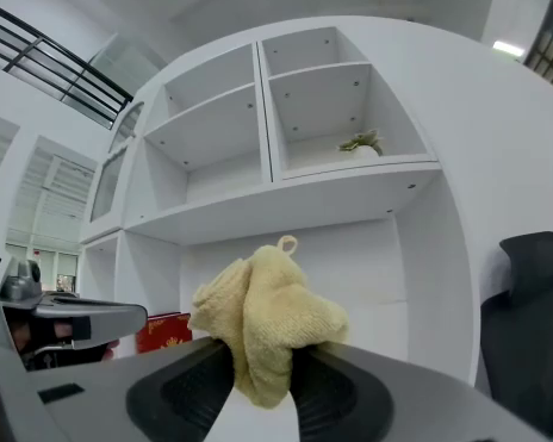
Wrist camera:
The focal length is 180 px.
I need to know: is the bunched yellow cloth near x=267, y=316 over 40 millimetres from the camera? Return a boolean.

true

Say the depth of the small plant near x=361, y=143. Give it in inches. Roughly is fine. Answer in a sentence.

From the viewpoint of this photo, the small plant near x=361, y=143 is 12 inches away.

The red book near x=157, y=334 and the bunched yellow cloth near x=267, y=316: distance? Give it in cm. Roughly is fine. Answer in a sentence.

As the crow flies, the red book near x=157, y=334 to the bunched yellow cloth near x=267, y=316 is 45 centimetres.

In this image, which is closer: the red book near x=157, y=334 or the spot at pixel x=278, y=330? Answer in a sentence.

Looking at the red book near x=157, y=334 and the spot at pixel x=278, y=330, what sits nearer the lens is the spot at pixel x=278, y=330.

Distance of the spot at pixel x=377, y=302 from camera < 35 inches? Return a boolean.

true

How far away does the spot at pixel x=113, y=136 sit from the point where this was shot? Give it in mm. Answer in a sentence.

The estimated depth of the spot at pixel x=113, y=136 from the camera is 568 millimetres.

